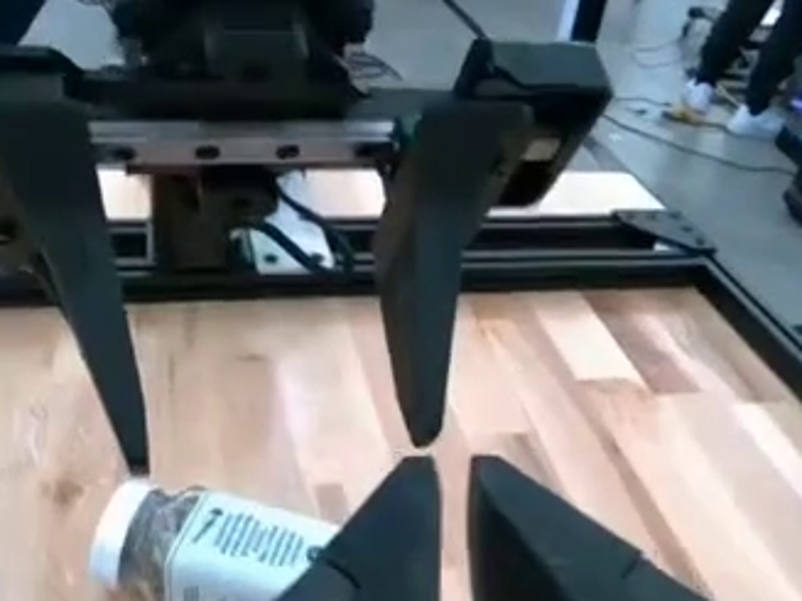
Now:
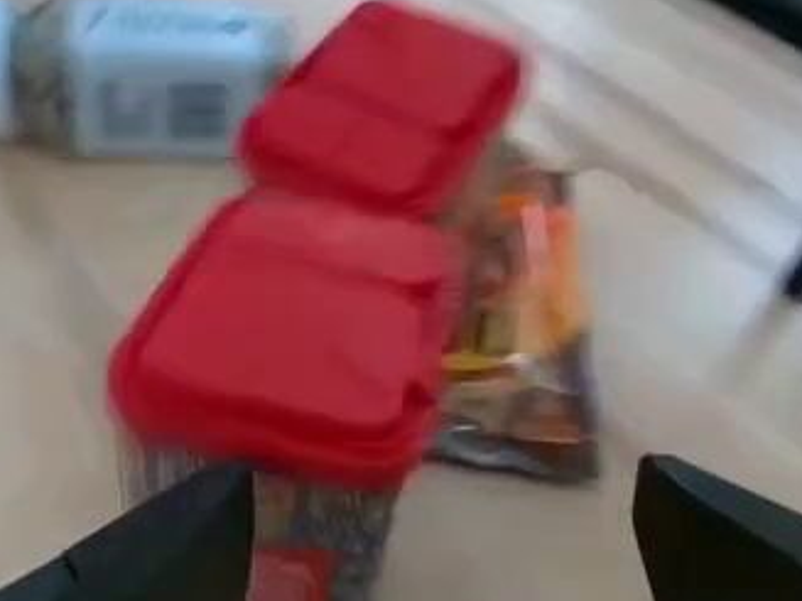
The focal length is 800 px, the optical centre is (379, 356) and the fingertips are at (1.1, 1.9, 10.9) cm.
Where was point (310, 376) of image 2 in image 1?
out of view
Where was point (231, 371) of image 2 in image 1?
out of view
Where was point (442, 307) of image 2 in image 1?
out of view
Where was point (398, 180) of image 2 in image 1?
out of view
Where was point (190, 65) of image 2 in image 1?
[249, 591]
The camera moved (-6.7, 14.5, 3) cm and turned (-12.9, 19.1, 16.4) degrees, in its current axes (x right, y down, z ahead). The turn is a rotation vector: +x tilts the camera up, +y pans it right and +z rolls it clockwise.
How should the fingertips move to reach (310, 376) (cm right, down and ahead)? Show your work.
Same point in image 1: out of view, so can't triangulate
Depth by eye ≈ 12.0 cm
Right of the camera = (x - centre x) × depth / focal length = (310 - 379) × 12.0 / 800 = -1.0 cm
Down from the camera = (y - centre y) × depth / focal length = (376 - 356) × 12.0 / 800 = 0.3 cm
Offset = (right, down, depth) - fingertips = (-1.0, 0.3, 12.0) - (1.1, 1.9, 10.9) = (-2.1, -1.6, 1.1) cm
Would closing now pinch that exact spot? no
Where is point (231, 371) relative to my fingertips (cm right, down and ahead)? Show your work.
Same point in image 1: out of view, so can't triangulate
Depth by eye ≈ 11.9 cm
Right of the camera = (x - centre x) × depth / focal length = (231 - 379) × 11.9 / 800 = -2.2 cm
Down from the camera = (y - centre y) × depth / focal length = (371 - 356) × 11.9 / 800 = 0.2 cm
Offset = (right, down, depth) - fingertips = (-2.2, 0.2, 11.9) - (1.1, 1.9, 10.9) = (-3.3, -1.7, 1.0) cm
Would closing now pinch that exact spot? maybe
